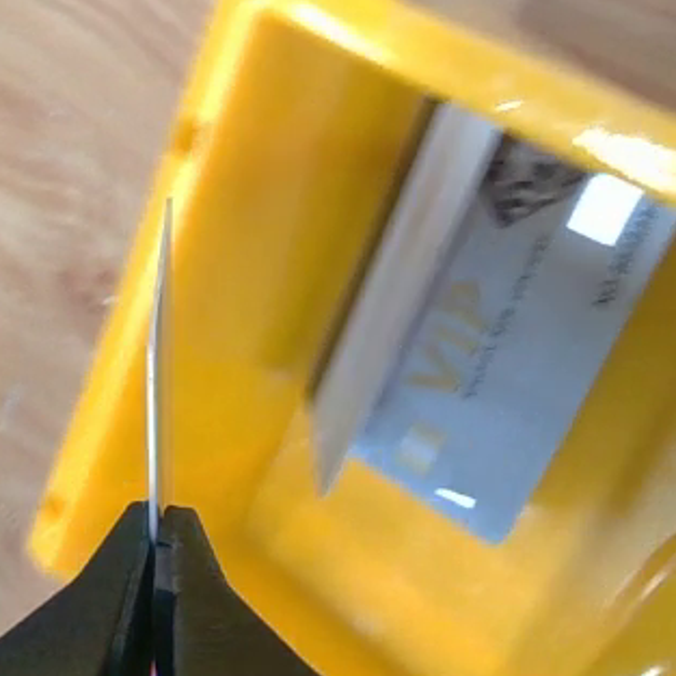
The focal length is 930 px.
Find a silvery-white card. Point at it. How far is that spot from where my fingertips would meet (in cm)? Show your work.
Where the fingertips would meet: at (163, 531), depth ~ 14.9 cm
Silvery-white card: at (562, 236), depth ~ 18.3 cm
Forward = object depth - fingertip depth = 18.3 - 14.9 = 3.4 cm
Right of the fingertips ~ 7.7 cm
Down from the fingertips ~ -5.4 cm
Distance = sqrt(forward**2 + right**2 + down**2) = sqrt(3.4**2 + 7.7**2 + (-5.4)**2) = 10.0 cm
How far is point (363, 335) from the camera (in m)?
0.215
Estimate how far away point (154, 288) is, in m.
0.171
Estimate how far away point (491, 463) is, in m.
0.201
